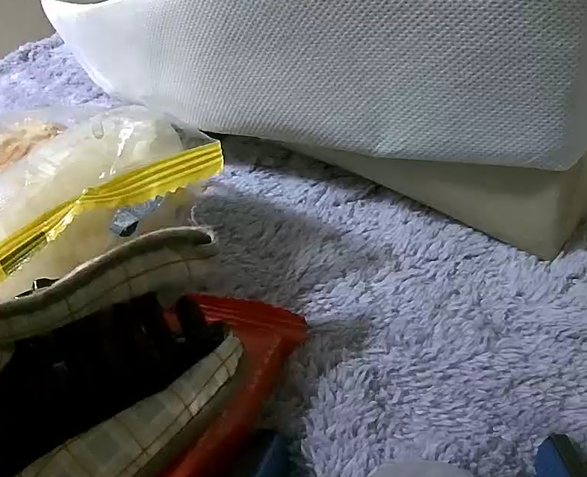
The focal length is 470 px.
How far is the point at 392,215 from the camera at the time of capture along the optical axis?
164 millimetres

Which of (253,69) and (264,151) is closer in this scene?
(253,69)

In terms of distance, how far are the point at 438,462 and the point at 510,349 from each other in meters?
0.041

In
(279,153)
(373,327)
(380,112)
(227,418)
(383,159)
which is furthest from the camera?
(279,153)

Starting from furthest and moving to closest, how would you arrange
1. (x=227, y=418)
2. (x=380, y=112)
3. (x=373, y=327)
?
(x=380, y=112) > (x=373, y=327) > (x=227, y=418)

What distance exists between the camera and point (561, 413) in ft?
0.321

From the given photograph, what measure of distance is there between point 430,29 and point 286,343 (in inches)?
3.94

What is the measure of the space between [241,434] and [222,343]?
0.94 inches

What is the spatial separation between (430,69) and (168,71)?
12.0 centimetres

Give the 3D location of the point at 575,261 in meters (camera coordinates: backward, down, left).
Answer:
(-0.133, 0.005, -0.091)

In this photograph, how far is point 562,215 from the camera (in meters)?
0.139

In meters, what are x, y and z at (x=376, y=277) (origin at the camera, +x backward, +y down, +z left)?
(-0.144, 0.012, -0.026)

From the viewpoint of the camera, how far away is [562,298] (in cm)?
12.4

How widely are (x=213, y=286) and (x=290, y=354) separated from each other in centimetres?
4.0

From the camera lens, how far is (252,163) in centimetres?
20.3

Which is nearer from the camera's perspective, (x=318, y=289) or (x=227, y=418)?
(x=227, y=418)

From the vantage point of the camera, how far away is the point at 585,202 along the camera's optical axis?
14.9 centimetres

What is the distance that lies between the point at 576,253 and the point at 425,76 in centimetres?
7.8

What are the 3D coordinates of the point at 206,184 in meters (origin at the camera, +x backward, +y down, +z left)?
(-0.195, -0.023, 0.037)

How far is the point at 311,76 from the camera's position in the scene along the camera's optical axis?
159mm

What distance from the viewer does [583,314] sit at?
0.118 metres

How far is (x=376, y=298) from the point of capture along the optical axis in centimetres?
13.7
